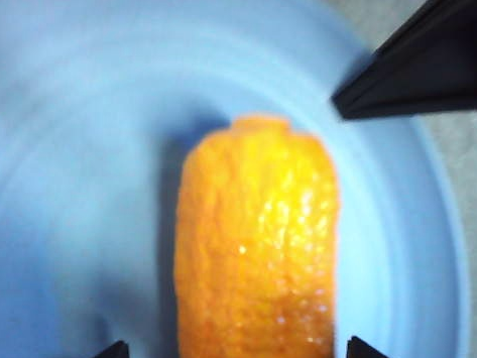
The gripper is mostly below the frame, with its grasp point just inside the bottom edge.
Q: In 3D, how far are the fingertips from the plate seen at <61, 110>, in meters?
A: about 0.086 m
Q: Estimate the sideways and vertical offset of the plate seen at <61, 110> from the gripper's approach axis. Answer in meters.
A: left 0.053 m, up 0.060 m
